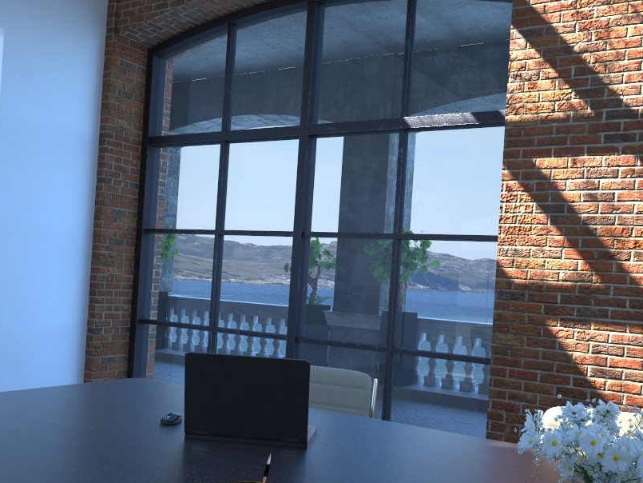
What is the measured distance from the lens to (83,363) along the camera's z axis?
6.25 m

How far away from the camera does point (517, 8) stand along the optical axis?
434 cm

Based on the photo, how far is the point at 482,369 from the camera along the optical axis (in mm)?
4762

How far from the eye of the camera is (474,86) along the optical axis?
4.97 meters

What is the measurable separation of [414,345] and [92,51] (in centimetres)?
378

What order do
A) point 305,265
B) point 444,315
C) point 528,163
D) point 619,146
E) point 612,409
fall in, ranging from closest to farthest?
point 612,409 < point 619,146 < point 528,163 < point 444,315 < point 305,265

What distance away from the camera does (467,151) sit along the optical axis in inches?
195

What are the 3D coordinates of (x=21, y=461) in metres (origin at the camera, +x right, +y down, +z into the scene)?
(-0.79, 0.58, 1.87)

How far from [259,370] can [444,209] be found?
3115mm

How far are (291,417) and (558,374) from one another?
237 cm

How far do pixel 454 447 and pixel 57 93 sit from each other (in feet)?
16.2

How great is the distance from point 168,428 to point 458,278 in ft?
9.75

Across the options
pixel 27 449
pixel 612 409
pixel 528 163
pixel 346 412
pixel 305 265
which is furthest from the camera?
pixel 305 265

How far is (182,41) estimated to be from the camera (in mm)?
6456

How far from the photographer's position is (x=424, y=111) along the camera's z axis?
17.0ft

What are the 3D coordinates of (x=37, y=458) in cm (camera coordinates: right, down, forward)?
(-76, 58, 190)

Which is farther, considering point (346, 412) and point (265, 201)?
point (265, 201)

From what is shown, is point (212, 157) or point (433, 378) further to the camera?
point (212, 157)

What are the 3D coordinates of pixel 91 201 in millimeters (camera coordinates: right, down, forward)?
(-2013, -342, 6307)

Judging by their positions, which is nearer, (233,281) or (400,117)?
(400,117)

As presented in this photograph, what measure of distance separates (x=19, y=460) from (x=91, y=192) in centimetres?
470

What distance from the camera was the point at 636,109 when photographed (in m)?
3.91

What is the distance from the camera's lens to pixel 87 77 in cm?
626
